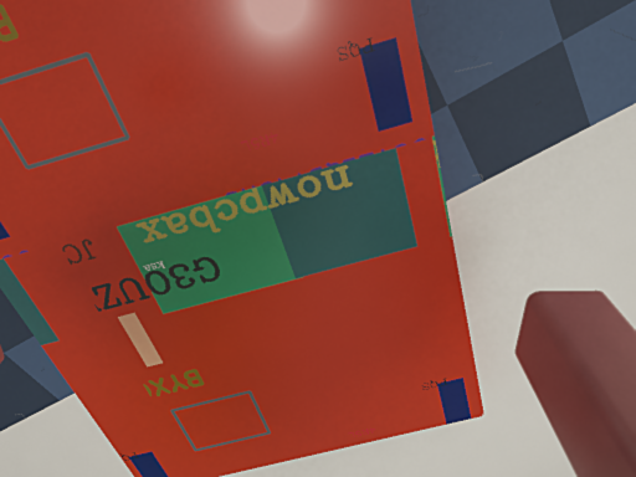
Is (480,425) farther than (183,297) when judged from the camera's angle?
Yes

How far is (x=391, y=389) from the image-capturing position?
219mm

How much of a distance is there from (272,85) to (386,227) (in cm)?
6.2

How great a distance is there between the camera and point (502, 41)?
169 mm

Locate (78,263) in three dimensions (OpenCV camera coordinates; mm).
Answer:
(-83, 9, 183)

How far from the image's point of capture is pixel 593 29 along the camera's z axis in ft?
0.553

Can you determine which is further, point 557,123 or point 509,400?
point 509,400

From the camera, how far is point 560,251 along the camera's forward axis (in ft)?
0.687

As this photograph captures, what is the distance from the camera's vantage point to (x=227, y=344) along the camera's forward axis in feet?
0.669

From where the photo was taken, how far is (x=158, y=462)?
0.769 feet

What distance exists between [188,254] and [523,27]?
0.133 meters

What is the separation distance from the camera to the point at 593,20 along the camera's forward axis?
16.7 cm

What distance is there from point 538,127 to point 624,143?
33 mm

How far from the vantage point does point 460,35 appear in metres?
0.168

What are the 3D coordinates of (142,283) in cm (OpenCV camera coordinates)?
(-6.3, 1.6, 18.9)

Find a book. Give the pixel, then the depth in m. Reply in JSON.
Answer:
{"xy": [231, 225], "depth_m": 0.179}

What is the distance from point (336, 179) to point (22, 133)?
0.097 m

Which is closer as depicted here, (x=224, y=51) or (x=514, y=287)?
(x=224, y=51)
